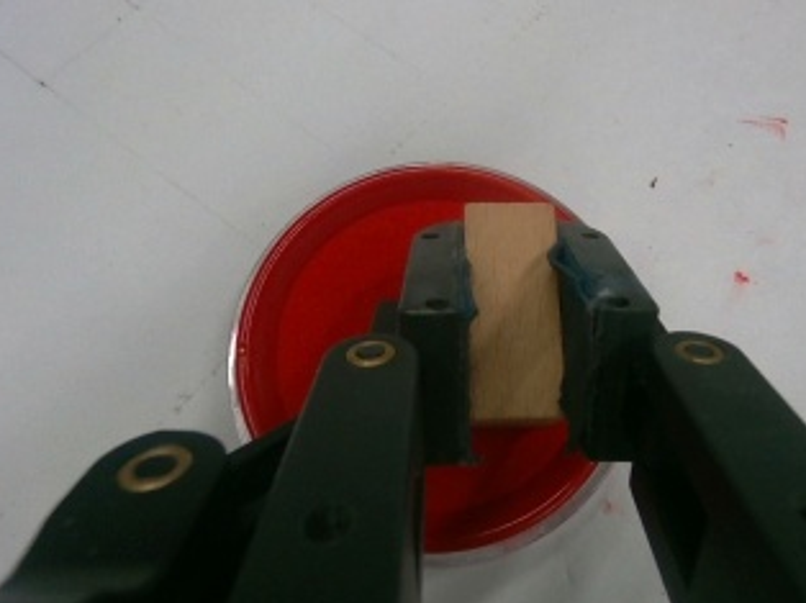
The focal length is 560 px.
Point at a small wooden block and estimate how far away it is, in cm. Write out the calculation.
Location: (517, 365)
Edges: (510, 202), (517, 425)
Apparent span = sqrt((517 - 510)^2 + (425 - 202)^2) = 223 px
Actual span: about 4.0 cm
Distance = focal length * actual span / apparent span = 560 * 4.0 / 223 = 10.0 cm
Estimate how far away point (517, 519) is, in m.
0.098
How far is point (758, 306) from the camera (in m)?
0.126
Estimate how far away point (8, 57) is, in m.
0.136
